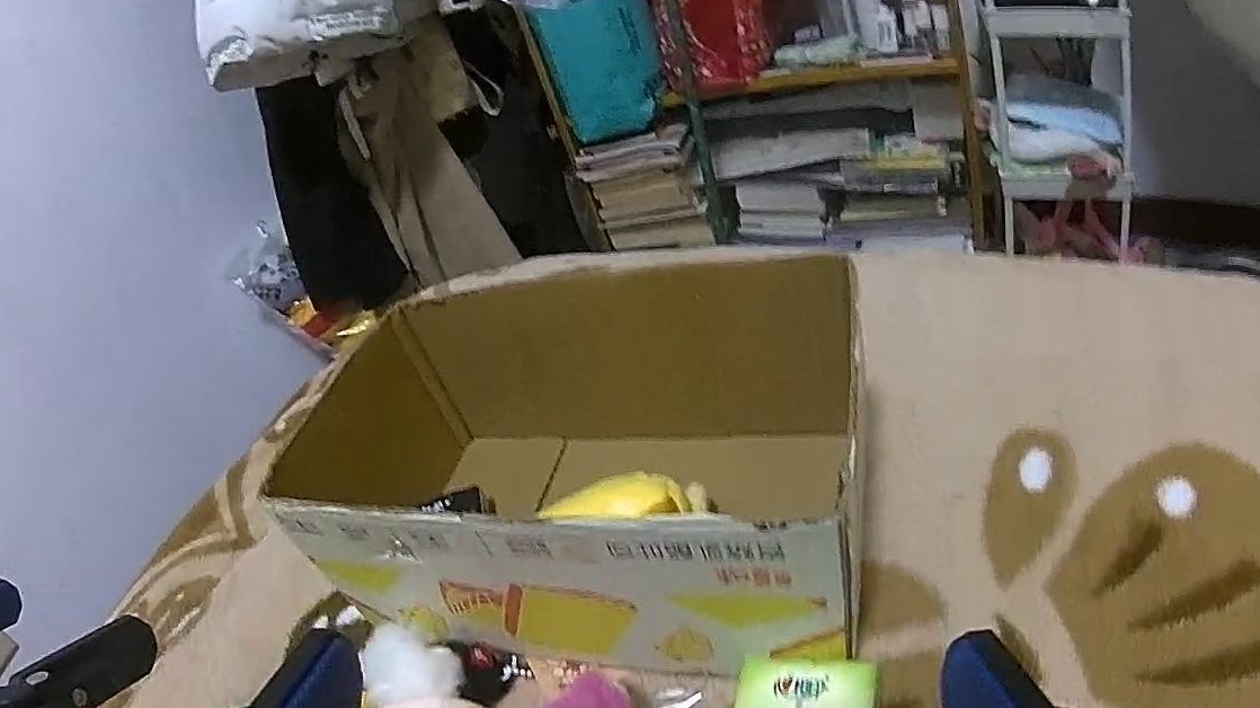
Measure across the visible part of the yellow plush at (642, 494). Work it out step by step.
Physical span ~ 6.9 cm
Edges: (558, 499), (707, 491)
Span in pixels = sqrt((707 - 558)**2 + (499 - 491)**2) = 149 px
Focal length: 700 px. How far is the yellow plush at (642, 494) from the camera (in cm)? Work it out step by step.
Distance = focal length * physical span / span in pixels = 700 * 6.9 / 149 = 32.4 cm
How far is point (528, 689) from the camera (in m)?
0.302
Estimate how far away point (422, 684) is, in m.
0.267
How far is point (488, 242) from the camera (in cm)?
122.1
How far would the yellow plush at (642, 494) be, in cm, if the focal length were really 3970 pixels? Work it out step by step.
Distance = focal length * physical span / span in pixels = 3970 * 6.9 / 149 = 183.8 cm
